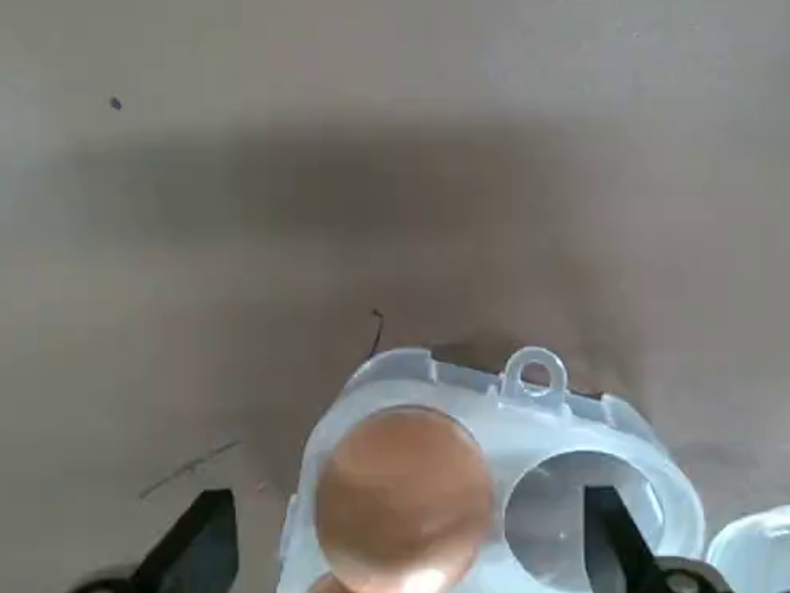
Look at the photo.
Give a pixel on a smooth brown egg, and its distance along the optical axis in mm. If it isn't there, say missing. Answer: (x=403, y=502), 136 millimeters
